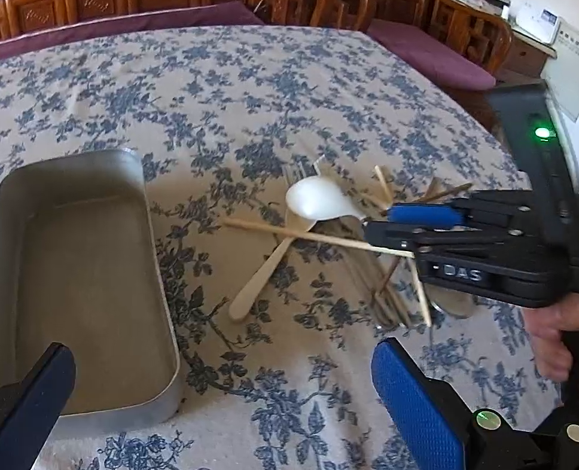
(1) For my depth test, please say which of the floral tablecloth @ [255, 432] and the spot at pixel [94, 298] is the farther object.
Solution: The more distant is the spot at pixel [94, 298].
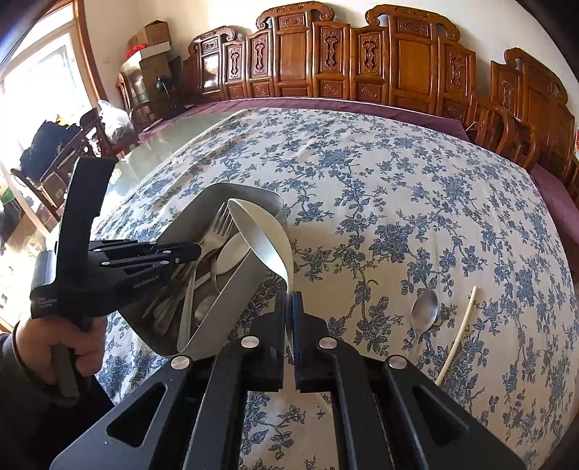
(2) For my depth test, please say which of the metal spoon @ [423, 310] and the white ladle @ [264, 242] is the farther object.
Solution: The more distant is the metal spoon.
